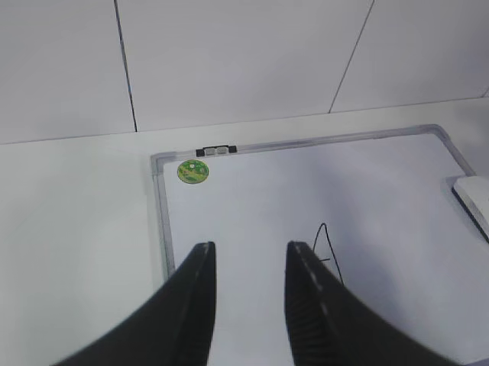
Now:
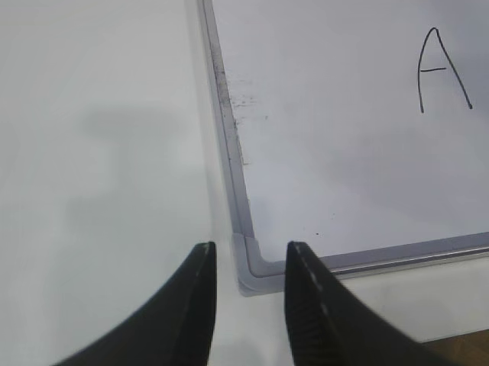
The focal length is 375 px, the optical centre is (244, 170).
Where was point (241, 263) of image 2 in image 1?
out of view
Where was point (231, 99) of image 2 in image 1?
hidden
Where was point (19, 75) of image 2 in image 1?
[7, 272]
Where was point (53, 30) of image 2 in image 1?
[35, 227]
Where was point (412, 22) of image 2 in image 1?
[309, 218]
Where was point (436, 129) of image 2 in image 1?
hidden
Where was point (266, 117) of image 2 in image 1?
hidden
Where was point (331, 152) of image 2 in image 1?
[251, 337]
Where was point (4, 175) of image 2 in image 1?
out of view
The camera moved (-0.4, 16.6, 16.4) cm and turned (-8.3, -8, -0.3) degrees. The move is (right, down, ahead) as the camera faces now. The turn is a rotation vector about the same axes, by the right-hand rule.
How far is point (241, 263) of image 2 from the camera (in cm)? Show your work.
Match in image 1: out of view, so can't triangulate
Depth by eye: about 30.8 cm
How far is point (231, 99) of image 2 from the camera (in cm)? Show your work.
Match in image 1: hidden, so can't triangulate
Depth by eye: about 39.3 cm
